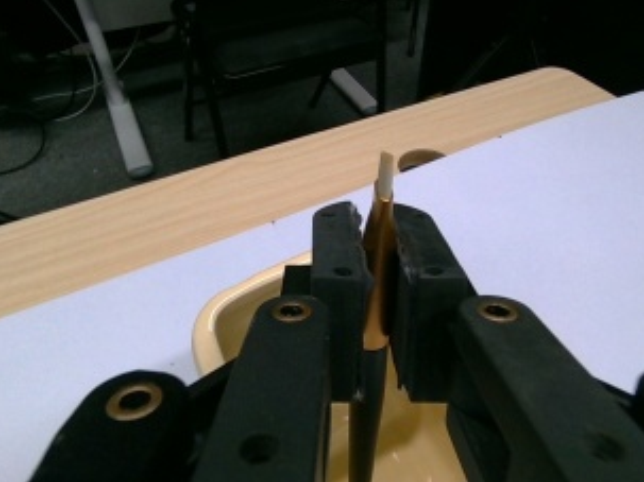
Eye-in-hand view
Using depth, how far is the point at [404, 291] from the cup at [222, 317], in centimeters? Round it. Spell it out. seven centimetres
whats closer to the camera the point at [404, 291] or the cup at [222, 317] the point at [404, 291]
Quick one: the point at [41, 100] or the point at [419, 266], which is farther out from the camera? the point at [41, 100]
